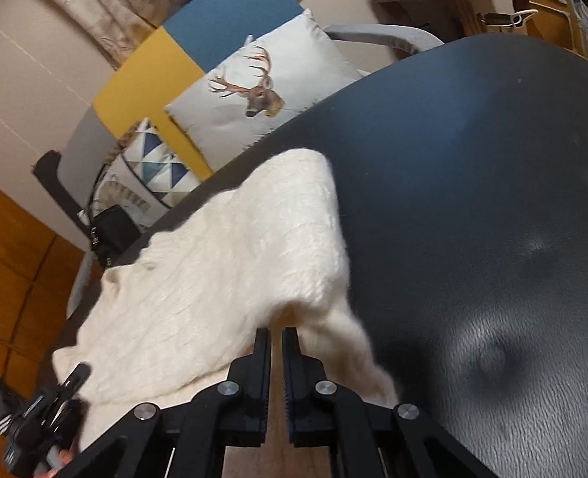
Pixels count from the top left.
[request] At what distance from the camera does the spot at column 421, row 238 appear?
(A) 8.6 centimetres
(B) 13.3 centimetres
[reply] B
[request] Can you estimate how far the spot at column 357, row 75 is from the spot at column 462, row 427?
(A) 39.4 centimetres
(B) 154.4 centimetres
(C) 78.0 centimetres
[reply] C
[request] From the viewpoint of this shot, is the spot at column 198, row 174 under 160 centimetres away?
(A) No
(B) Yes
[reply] B
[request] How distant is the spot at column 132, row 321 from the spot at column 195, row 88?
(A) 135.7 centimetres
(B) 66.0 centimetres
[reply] B
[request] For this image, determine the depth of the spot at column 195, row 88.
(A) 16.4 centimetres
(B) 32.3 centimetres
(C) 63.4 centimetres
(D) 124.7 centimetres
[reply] C
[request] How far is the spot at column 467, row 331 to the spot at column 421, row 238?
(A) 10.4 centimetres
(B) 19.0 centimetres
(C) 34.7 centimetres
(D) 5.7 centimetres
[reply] D
